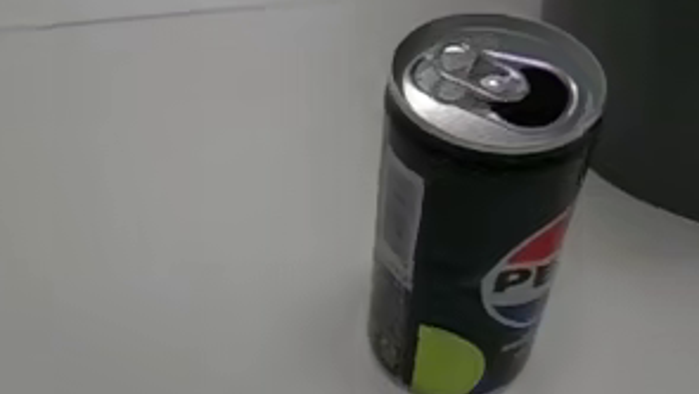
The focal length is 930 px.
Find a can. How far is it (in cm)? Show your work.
Position in the image: (482, 210)
Edge pixels: (378, 192), (567, 227)
Size in pixels = sqrt((567 - 378)^2 + (227 - 192)^2) = 192 px
Real size ≈ 4.8 cm
Distance from the camera = focal length * real size / size in pixels = 930 * 4.8 / 192 = 23.2 cm
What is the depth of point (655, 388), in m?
0.283
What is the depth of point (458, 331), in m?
0.256
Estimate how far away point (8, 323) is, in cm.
30.0
